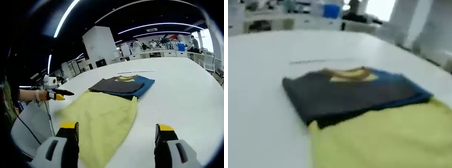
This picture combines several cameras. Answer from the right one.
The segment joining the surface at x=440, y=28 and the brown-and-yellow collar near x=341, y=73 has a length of 4.833 meters.
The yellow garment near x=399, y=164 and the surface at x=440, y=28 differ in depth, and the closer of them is the yellow garment near x=399, y=164.
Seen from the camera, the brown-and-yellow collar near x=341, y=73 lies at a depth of 0.388 meters.
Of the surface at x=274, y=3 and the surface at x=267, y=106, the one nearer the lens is the surface at x=267, y=106.
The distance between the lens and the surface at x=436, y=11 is 3.838 meters.
